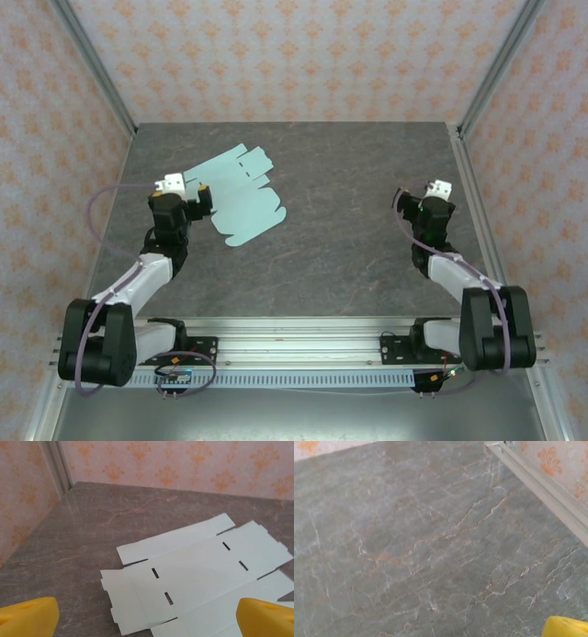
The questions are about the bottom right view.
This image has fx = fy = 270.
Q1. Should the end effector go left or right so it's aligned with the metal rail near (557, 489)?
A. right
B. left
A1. A

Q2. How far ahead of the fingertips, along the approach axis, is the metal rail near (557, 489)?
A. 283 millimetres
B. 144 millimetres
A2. A

